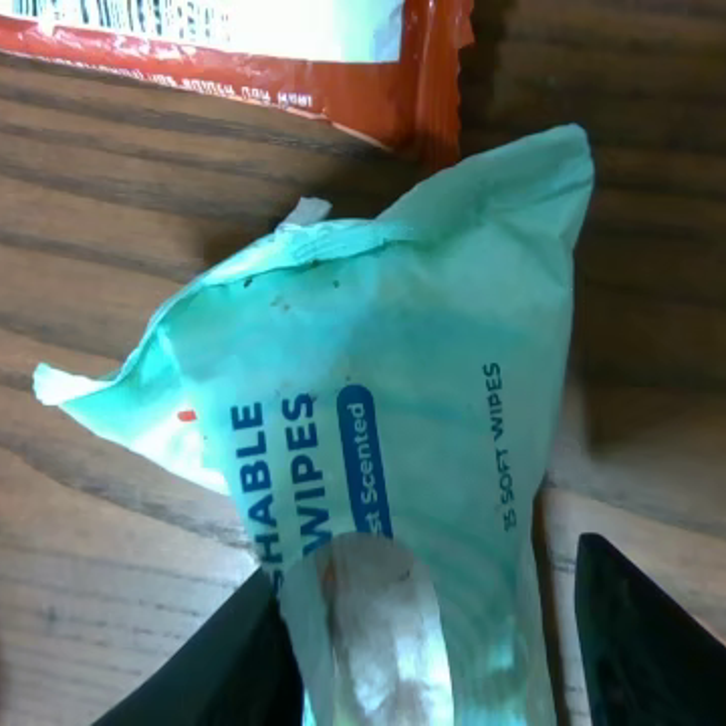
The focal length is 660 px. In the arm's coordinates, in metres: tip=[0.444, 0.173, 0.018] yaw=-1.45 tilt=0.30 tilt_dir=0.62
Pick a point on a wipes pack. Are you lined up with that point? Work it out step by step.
Wipes pack: pixel (337, 384)
Going straight down, the gripper lands at: (422, 600)
Error right in the image ≈ -0.008 m
Error up in the image ≈ 0.034 m
Image right, in the arm's axes = (cos(yaw), sin(yaw)) = (cos(-1.45), sin(-1.45)) = (0.121, -0.993)
Image up, in the arm's axes = (-sin(yaw), cos(yaw)) = (0.993, 0.121)
Move = error right × image right + error up × image up = -0.008 × (0.121, -0.993) + 0.034 × (0.993, 0.121) = (0.033, 0.012) m
Goal = tip + move = (0.444, 0.173) + (0.033, 0.012) = (0.477, 0.185) m
Length of the move = √(0.033² + 0.012²) = 0.035 m
Lined up (within 0.02 m)? 0.035 ≥ 0.02, so no
